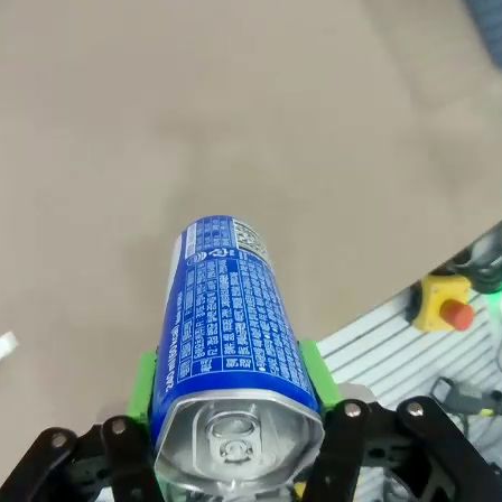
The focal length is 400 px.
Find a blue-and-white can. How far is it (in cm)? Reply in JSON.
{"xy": [236, 424], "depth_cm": 11.1}
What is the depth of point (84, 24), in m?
0.320
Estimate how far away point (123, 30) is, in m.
0.327
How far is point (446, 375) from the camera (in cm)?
60.3
